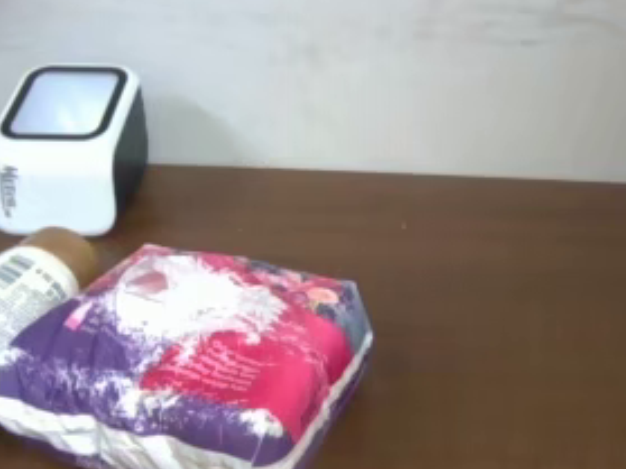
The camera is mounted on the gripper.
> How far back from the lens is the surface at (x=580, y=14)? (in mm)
546mm
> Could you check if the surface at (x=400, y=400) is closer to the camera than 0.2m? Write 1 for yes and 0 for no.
0
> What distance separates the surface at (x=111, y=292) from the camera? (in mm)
339mm
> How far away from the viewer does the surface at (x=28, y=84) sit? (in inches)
22.4in
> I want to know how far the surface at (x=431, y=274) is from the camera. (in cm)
47.4cm
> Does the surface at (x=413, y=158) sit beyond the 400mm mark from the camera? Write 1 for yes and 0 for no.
1
